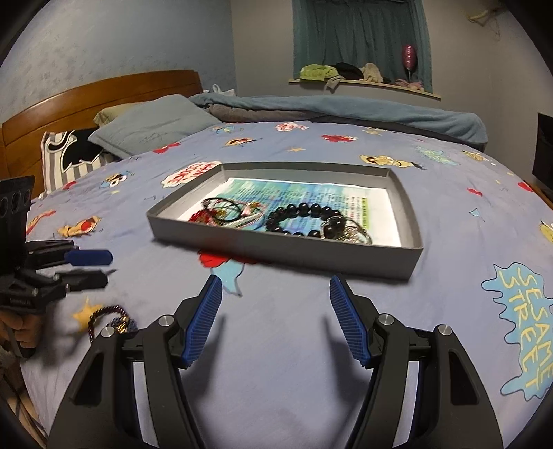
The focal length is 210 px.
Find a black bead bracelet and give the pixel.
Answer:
(304,212)

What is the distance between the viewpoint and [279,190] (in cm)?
32.3

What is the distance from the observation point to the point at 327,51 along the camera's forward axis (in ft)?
6.395

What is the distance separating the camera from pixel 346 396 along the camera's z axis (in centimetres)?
8.4

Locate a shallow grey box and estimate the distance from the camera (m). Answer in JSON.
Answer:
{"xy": [287, 251], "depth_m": 0.175}

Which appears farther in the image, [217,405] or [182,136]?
[182,136]

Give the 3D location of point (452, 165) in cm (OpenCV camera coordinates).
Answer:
(47.6, -16.3, 40.0)

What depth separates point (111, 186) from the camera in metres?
0.465

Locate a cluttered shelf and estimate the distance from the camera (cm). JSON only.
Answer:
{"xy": [363, 73], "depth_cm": 170.4}

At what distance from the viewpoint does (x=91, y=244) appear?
24.9cm

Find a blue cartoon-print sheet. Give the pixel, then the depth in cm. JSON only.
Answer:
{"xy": [276, 380], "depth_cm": 9.9}

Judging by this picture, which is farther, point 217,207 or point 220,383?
point 217,207

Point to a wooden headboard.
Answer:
[86, 93]

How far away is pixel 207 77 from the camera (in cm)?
166.6

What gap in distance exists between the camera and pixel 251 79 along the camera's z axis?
6.704ft

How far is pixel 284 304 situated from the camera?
5.87 inches

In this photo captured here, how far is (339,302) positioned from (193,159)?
0.577m

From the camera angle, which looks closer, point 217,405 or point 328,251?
point 217,405

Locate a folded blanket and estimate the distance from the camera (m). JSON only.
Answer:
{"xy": [345, 106], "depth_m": 0.936}

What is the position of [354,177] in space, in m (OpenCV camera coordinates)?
(0.124, -0.076, 0.303)

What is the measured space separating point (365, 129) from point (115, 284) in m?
1.022

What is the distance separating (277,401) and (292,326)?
0.177 ft

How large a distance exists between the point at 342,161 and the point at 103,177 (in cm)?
75.3
